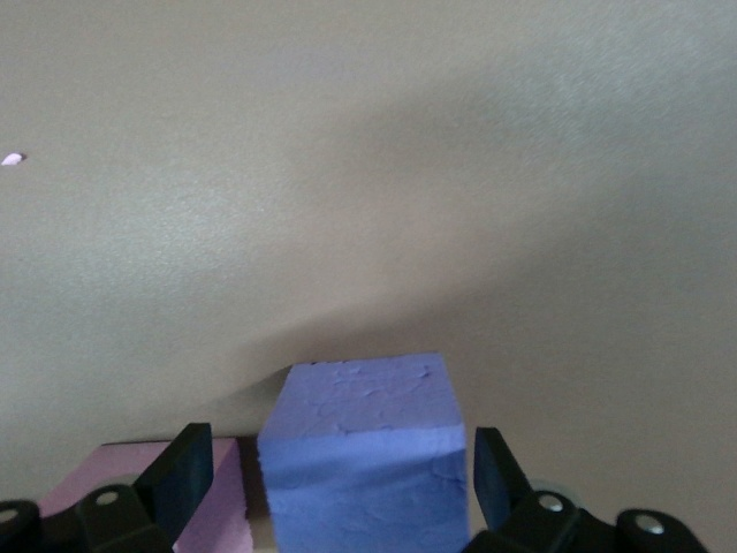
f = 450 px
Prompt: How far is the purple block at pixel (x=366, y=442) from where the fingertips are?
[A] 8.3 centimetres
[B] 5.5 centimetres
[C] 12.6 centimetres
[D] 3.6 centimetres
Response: [D] 3.6 centimetres

